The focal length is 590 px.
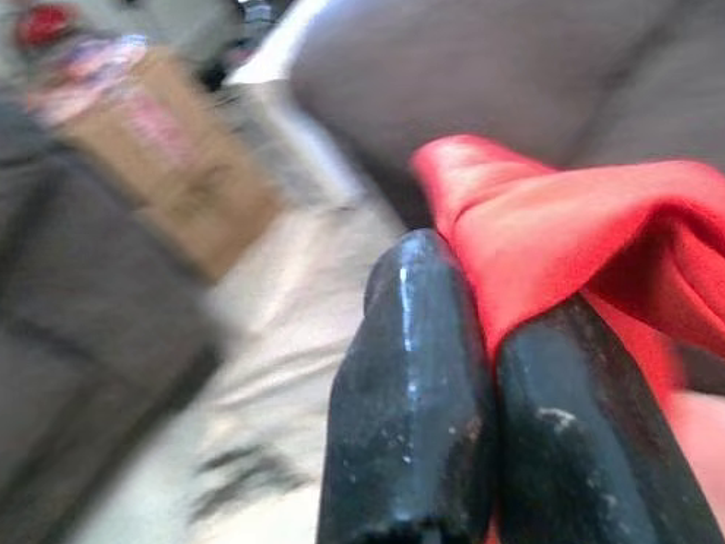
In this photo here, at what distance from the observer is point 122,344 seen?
0.946 meters

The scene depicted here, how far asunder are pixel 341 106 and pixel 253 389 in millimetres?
709

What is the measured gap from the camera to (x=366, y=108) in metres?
0.469

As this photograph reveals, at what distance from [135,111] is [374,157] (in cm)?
72.1

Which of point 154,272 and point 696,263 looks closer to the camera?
point 696,263

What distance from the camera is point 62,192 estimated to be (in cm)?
85.6

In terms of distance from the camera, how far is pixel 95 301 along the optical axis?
905 millimetres

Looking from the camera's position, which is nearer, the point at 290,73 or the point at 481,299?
the point at 481,299

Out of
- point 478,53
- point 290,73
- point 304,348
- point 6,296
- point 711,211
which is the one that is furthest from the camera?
point 304,348

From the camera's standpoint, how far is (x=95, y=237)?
885 mm

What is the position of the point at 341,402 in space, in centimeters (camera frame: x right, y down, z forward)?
(-0.2, 1.3, 6.1)

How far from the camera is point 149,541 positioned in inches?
38.59

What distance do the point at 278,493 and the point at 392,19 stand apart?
2.395 feet

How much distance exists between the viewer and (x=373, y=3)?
477mm

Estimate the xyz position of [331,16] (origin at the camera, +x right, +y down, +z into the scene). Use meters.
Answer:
(-0.026, -0.212, 0.495)

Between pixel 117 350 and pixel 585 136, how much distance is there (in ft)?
2.517

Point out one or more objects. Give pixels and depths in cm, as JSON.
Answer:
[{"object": "red fabric", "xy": [621, 237], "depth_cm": 6.4}]

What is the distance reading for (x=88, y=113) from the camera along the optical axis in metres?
1.008
